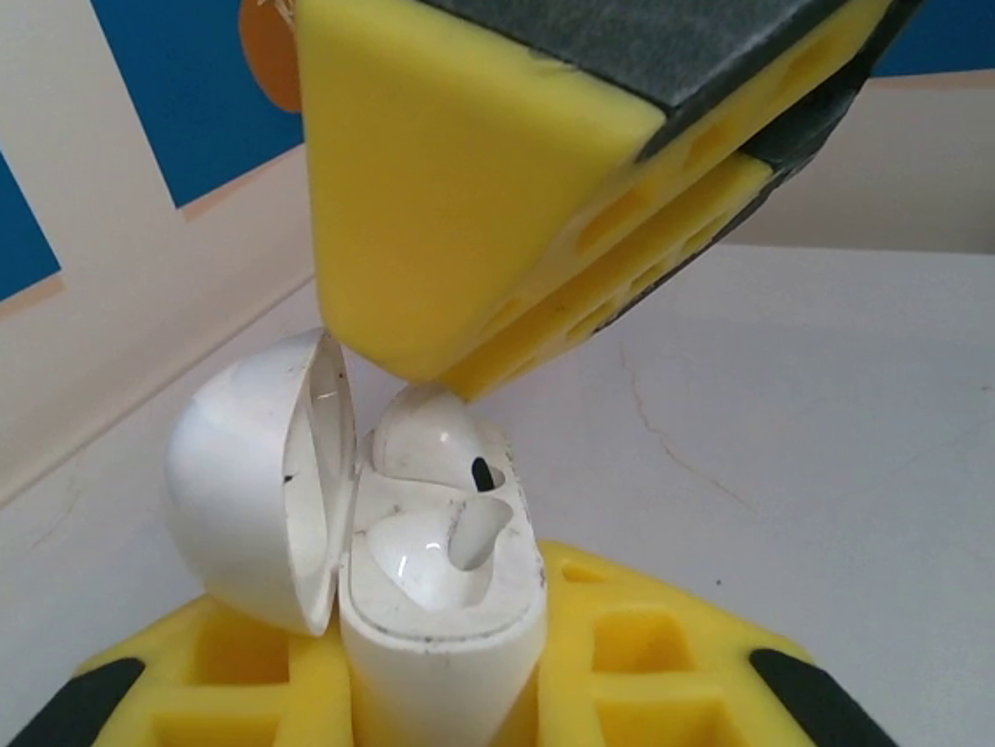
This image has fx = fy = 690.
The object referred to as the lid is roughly 2.9 cm long.
